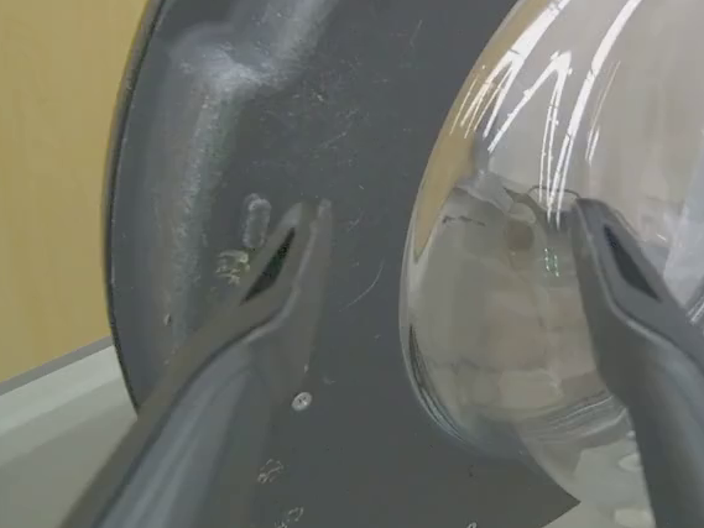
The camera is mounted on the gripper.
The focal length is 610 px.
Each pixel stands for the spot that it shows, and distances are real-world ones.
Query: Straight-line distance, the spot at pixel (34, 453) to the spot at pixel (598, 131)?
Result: 0.82 m
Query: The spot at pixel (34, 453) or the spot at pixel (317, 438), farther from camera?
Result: the spot at pixel (34, 453)
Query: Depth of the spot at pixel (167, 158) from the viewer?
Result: 0.17 m
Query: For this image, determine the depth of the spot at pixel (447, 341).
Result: 0.23 m
